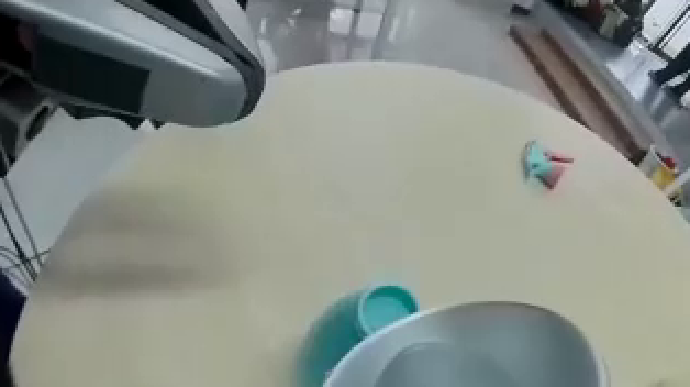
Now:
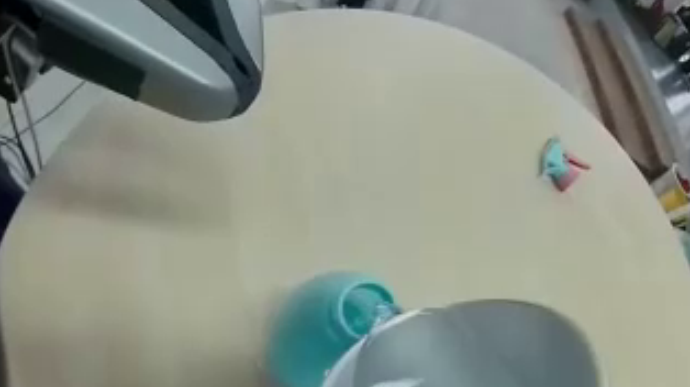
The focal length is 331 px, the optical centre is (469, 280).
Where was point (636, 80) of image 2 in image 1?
[593, 77]
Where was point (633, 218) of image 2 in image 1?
[629, 201]
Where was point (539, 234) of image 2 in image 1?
[541, 231]
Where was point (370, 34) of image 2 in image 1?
[337, 82]
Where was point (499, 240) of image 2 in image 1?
[504, 245]
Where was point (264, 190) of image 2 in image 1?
[265, 242]
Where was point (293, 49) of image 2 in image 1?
[266, 110]
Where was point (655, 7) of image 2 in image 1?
[592, 3]
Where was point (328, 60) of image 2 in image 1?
[301, 113]
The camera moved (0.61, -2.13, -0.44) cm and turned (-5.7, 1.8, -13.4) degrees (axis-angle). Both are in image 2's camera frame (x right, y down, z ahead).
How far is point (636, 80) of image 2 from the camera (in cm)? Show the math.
Same point in image 1: (593, 77)
Lens distortion: too large to triangulate
Estimated depth: about 245.0 cm
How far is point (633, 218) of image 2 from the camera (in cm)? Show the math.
Same point in image 1: (629, 201)
Lens distortion: too large to triangulate
Estimated depth: about 53.6 cm
